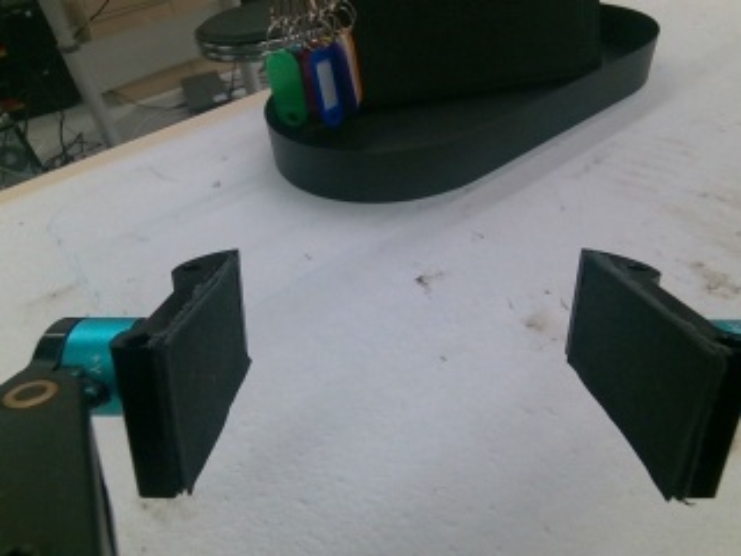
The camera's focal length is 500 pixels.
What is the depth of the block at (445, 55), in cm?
34.8
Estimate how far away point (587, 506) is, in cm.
14.1
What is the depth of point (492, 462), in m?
0.15
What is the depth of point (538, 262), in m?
0.22
